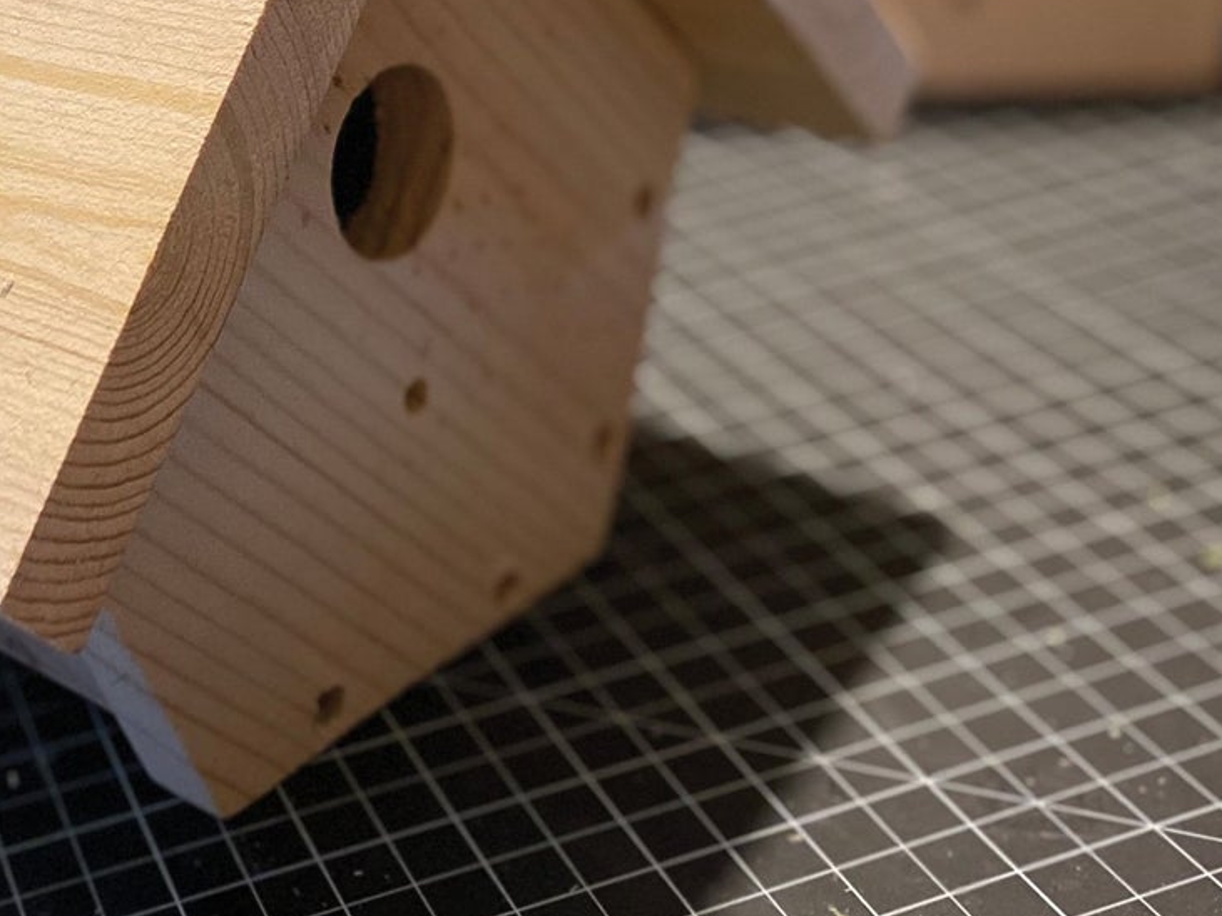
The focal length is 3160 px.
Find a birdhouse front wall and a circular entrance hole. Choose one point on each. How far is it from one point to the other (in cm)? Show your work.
Birdhouse front wall: pixel (418, 343), depth ≈ 58.0 cm
Circular entrance hole: pixel (392, 161), depth ≈ 58.4 cm
Gap in the image plane ≈ 3.4 cm
Depth gap = 58.4 - 58.0 = 0.4 cm
Distance = sqrt(gap in the image plane^2 + depth gap^2) = sqrt(3.4^2 + 0.4^2) = 3.4 cm
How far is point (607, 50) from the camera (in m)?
0.61
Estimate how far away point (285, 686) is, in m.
0.57
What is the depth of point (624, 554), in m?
0.64
